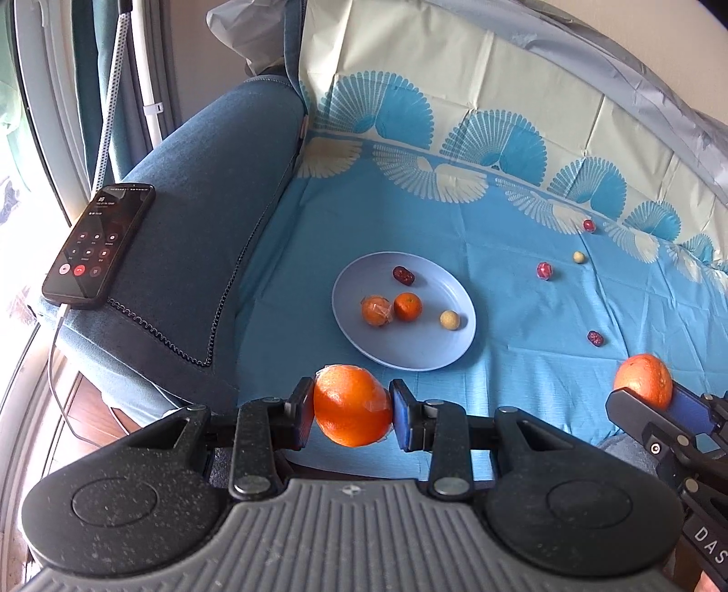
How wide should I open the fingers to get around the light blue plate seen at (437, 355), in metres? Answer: 0.194 m
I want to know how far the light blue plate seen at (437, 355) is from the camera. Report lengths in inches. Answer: 16.1 in
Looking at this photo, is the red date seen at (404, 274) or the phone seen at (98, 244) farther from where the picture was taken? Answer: the red date
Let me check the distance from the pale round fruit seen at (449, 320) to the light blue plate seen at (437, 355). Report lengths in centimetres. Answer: 5.2 cm
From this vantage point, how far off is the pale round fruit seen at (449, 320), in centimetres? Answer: 43.0 cm
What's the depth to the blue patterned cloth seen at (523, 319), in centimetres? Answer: 47.3 cm
